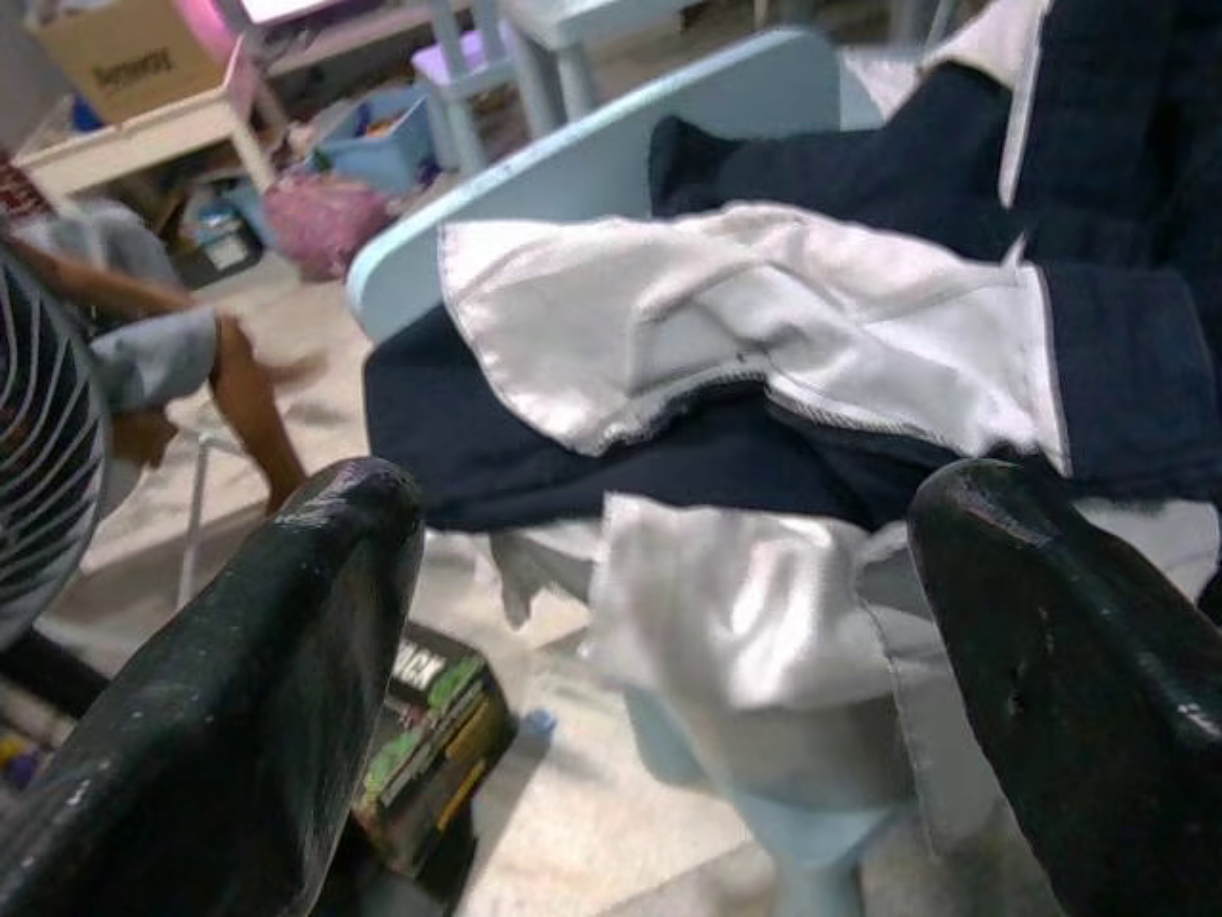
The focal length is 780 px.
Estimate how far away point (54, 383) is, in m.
0.419
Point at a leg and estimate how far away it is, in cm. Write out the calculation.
Pixel: (243, 396)
Opposite edges: (228, 423), (274, 400)
Size in pixels = sqrt((274 - 228)^2 + (423 - 400)^2) = 51 px
Physical size: about 6.3 cm
Depth = focal length * physical size / size in pixels = 780 * 6.3 / 51 = 96.4 cm
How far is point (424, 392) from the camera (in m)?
0.342
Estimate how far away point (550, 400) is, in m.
0.303
